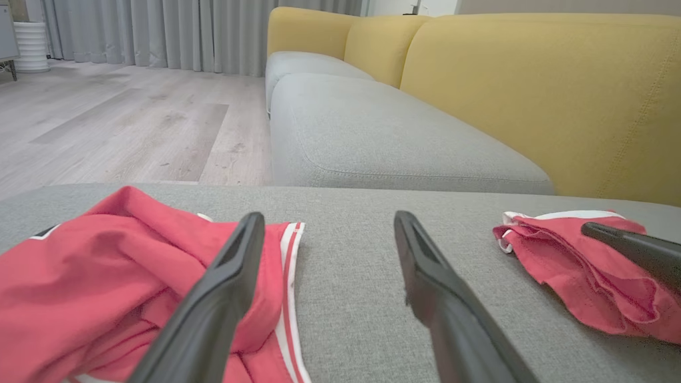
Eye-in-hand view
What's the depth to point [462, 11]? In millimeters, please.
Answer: 1699 mm
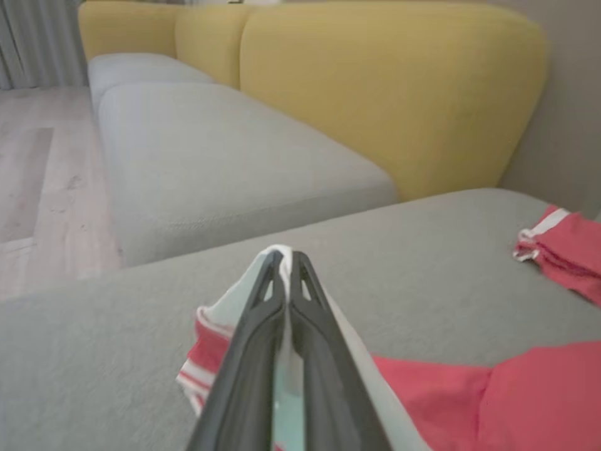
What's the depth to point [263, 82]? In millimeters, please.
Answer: 1257 mm
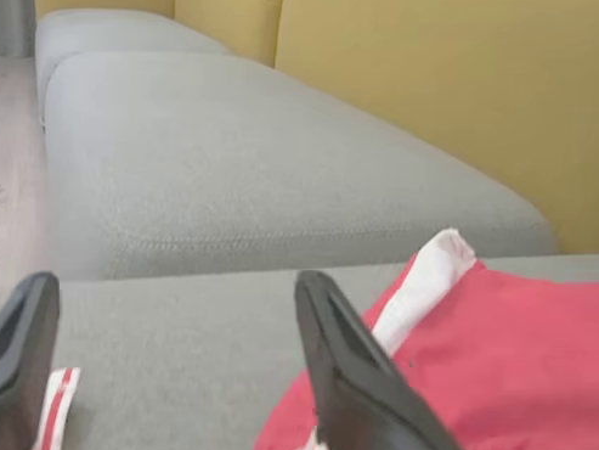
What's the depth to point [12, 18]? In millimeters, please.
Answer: 3163 mm
